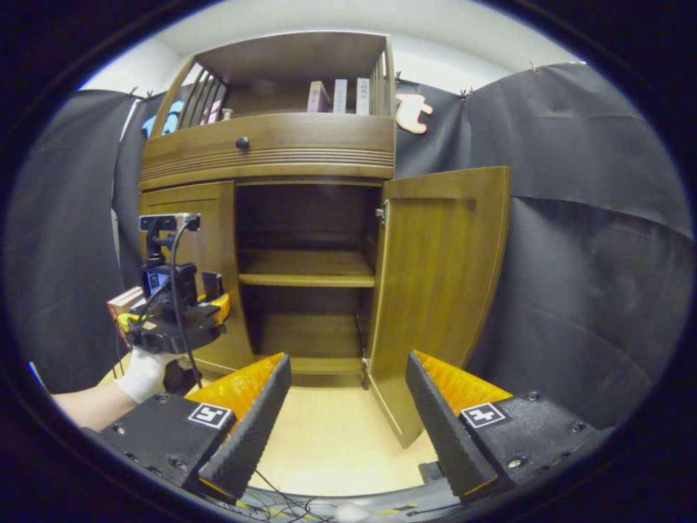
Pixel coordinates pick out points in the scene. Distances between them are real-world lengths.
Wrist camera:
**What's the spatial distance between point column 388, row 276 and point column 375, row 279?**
0.063m

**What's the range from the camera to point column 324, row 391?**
0.575m

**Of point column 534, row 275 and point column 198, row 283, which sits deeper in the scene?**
point column 534, row 275

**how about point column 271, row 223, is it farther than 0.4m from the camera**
yes

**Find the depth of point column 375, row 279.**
0.480m

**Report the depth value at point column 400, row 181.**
0.343m

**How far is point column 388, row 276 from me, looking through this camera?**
0.421m

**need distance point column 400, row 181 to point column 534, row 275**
0.675m

